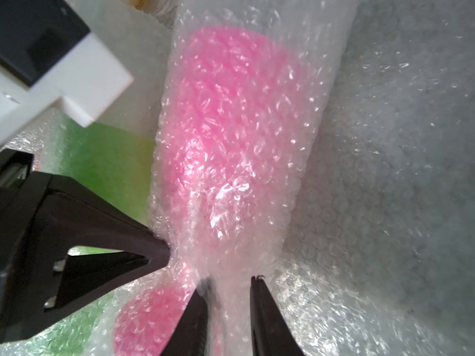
Your fingertips get to the loose bubble wrap sheet near (x=398, y=184) if you move the hand 111 mm to the right, 26 mm up and 52 mm forward.
